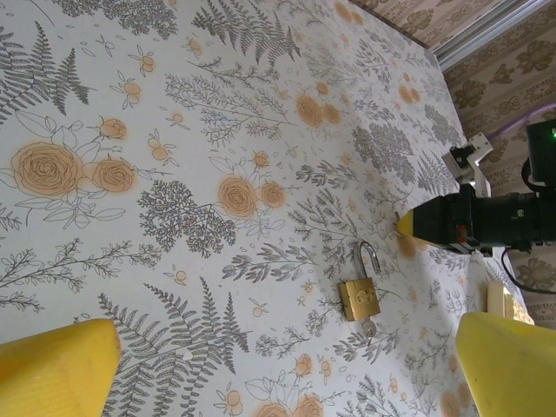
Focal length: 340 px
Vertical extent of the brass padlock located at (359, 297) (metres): 0.018
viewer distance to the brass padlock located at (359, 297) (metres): 0.344
